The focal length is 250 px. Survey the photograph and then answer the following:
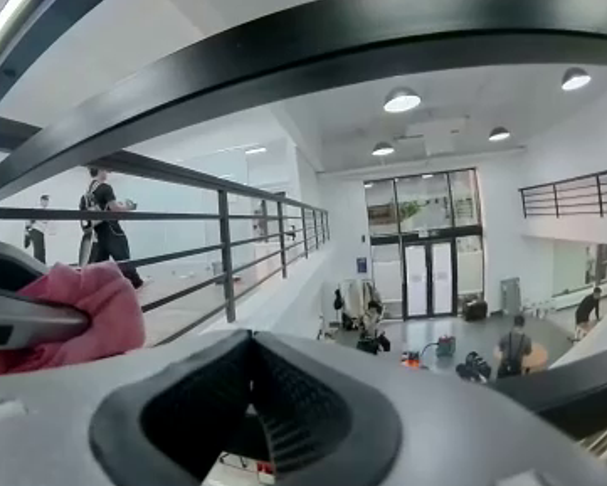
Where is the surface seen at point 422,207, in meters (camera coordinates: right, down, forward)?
(3.442, -0.942, 7.167)

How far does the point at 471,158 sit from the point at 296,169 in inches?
210.80

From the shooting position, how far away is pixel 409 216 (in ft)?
23.762

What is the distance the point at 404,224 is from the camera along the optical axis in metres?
7.281

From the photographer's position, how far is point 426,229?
7.215 meters

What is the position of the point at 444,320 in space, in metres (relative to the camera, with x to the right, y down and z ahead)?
(4.106, 2.271, 7.150)

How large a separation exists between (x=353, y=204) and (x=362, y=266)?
1.759 meters

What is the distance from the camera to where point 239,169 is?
4.719 meters

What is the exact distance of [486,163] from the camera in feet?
21.494

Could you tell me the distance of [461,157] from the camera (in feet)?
21.237

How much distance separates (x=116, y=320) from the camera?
0.169m

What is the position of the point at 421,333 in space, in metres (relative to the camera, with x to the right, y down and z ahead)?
(3.141, 2.418, 6.619)

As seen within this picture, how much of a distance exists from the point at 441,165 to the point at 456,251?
2.454 m

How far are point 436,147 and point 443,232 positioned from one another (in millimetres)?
2779

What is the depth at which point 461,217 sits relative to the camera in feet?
23.070

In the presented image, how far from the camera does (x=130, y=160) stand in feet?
2.400

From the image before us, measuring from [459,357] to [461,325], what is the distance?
5.661 feet
